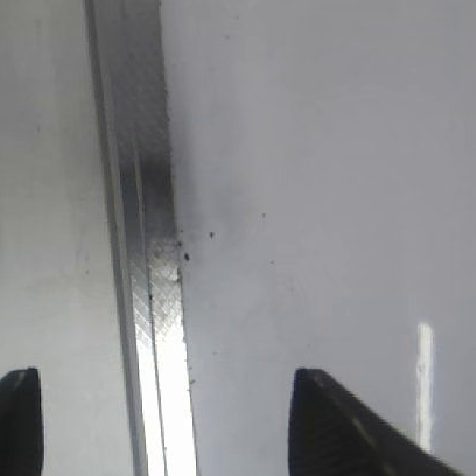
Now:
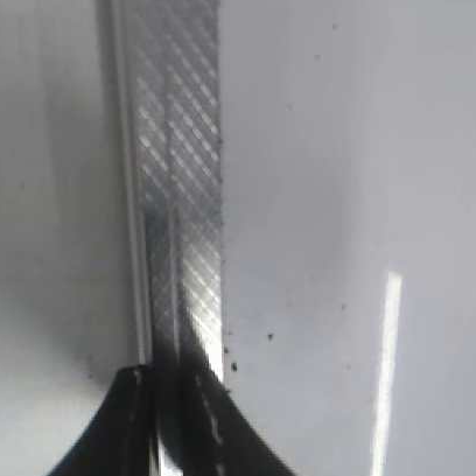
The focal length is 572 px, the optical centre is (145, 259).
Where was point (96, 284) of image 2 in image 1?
[89, 202]
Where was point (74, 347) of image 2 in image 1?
[74, 249]
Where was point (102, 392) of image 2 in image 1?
[95, 284]
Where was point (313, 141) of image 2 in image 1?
[237, 102]
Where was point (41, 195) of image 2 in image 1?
[52, 137]
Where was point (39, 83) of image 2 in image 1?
[51, 62]
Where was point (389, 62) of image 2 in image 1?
[285, 49]
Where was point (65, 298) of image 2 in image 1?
[68, 211]
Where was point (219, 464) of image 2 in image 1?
on the gripper
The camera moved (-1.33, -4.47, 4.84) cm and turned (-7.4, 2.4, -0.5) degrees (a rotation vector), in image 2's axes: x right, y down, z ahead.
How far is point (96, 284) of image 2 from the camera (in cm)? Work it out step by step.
In image 1: (89, 202)
Lens distortion: small
With the camera's turn undone = (89, 202) rotated by (7.4, -2.4, 0.5) degrees = (64, 125)
Parallax in y = 125 - 284 = -159 px
Pixels from centre = 125 - 259 = -134 px
Depth = (focal length × move down - pixels from centre × move ahead) / parallax = (572 × (-4.47) - (-134) × 4.84) / (-159) = (-2556.84 - (-648.56)) / (-159) = -1908.28 / (-159) = 12.0 cm
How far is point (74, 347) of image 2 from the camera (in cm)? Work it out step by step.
In image 1: (74, 249)
Lens distortion: small
With the camera's turn undone = (74, 249) rotated by (7.4, -2.4, 0.5) degrees = (49, 173)
Parallax in y = 173 - 347 = -174 px
Pixels from centre = 173 - 259 = -86 px
Depth = (focal length × move down - pixels from centre × move ahead) / parallax = (572 × (-4.47) - (-86) × 4.84) / (-174) = (-2556.84 - (-416.24)) / (-174) = -2140.6 / (-174) = 12.3 cm
